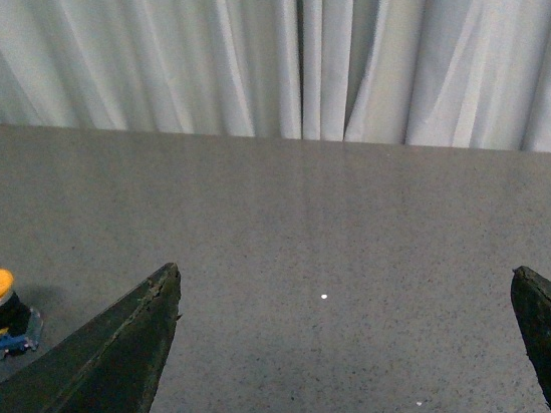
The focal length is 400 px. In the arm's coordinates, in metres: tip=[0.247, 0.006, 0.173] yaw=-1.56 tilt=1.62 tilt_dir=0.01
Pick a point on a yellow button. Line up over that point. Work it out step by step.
Yellow button: pixel (2, 277)
Where the gripper would land: below the picture
Offset right in the picture ≈ -0.277 m
Offset up in the picture ≈ 0.183 m
Picture right, in the arm's axes = (cos(yaw), sin(yaw)) = (cos(-1.56), sin(-1.56)) = (0.011, -1.000)
Picture up, in the arm's axes = (-sin(yaw), cos(yaw)) = (1.000, 0.011)
Move = offset right * picture right + offset up * picture up = -0.277 * (0.011, -1.000) + 0.183 * (1.000, 0.011) = (0.180, 0.279) m
New position = tip + move = (0.247, 0.006) + (0.180, 0.279) = (0.427, 0.285) m
Distance to move = sqrt(0.180^2 + 0.279^2) = 0.332 m
Lined up to begin with (within 0.02 m)? 0.332 >= 0.02, so no
